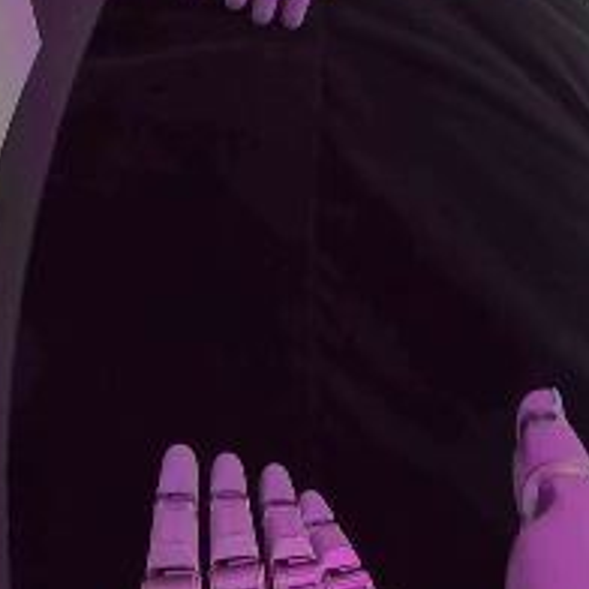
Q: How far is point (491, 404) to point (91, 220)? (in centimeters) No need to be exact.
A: 80 cm
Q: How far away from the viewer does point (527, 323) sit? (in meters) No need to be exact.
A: 0.81 m
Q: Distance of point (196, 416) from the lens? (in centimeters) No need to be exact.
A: 64 cm
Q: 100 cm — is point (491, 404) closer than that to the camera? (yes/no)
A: Yes
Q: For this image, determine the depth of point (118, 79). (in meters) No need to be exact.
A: 0.82 m
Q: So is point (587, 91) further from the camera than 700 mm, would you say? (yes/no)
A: Yes
